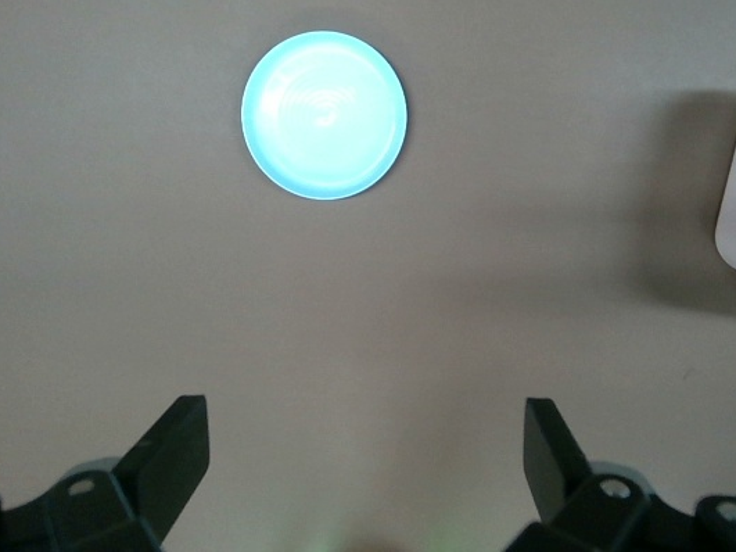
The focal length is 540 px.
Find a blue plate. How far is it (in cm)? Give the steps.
Pixel: (326, 107)
Edges: (324, 32), (324, 199)
Size in pixels = 199 - 32 = 167 px
Actual size ≈ 18.3 cm
Depth = focal length * actual size / size in pixels = 540 * 18.3 / 167 = 59.2 cm
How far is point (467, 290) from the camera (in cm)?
64.3
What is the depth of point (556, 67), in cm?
59.9
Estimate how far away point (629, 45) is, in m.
0.59
